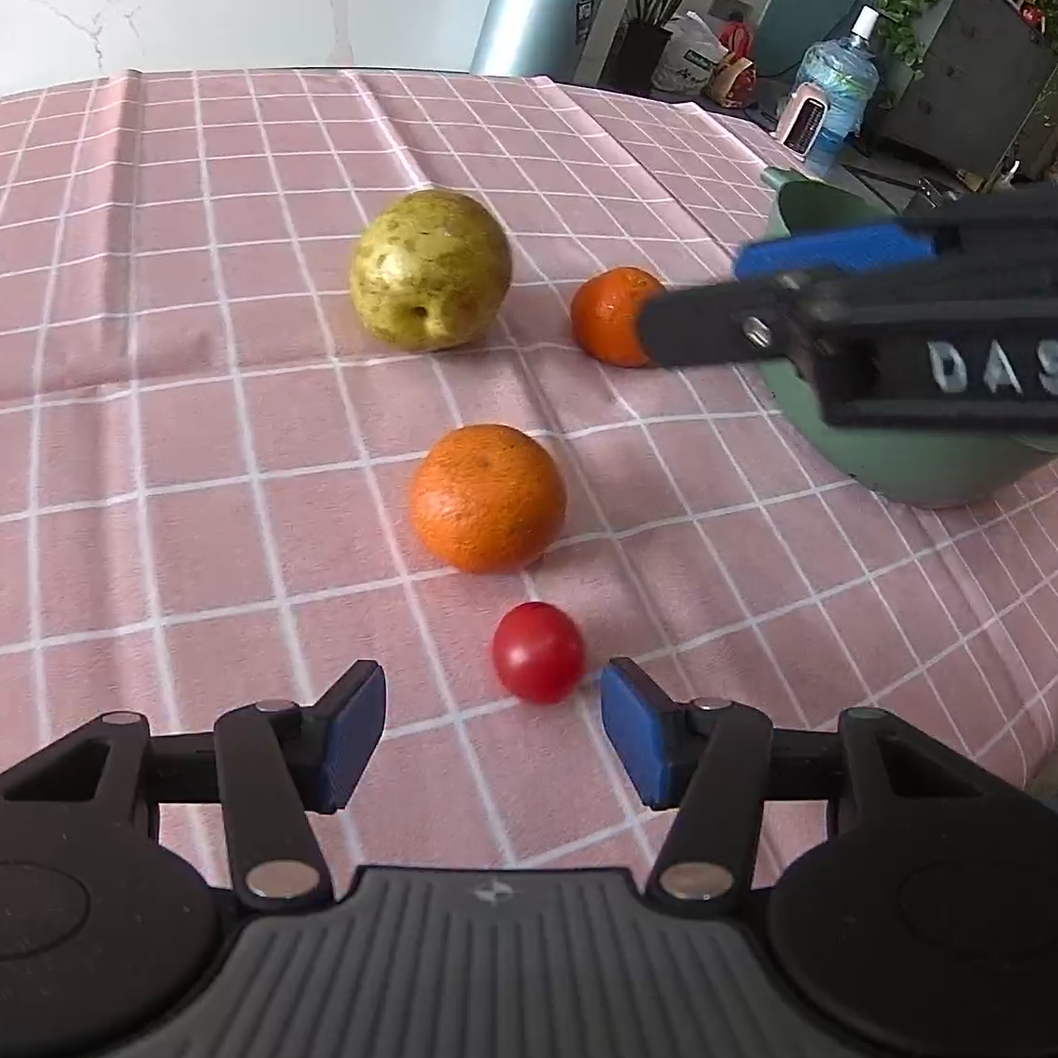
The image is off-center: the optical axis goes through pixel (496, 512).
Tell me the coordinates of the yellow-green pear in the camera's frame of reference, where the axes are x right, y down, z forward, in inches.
(-0.9, -3.3, 9.4)

